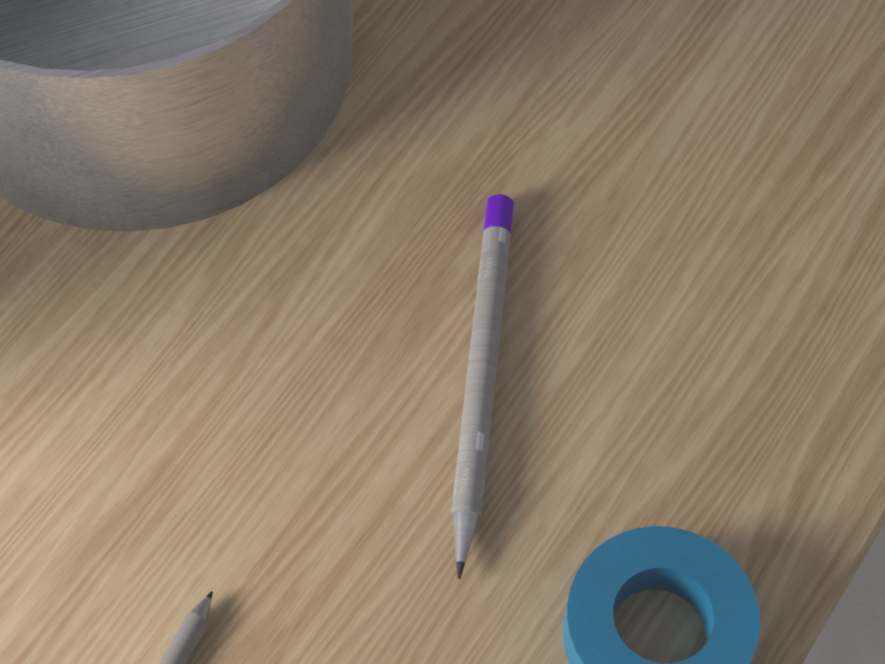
- The pen located at [481, 375]: more than 1400 mm from the lens or not?
- no
- Looking at this photo, what's the depth of the spot at [130, 153]?
- 623 mm
- Find the depth of the spot at [566, 330].
- 648 mm
- What depth does the camera see the spot at [186, 547] at?
- 606 mm
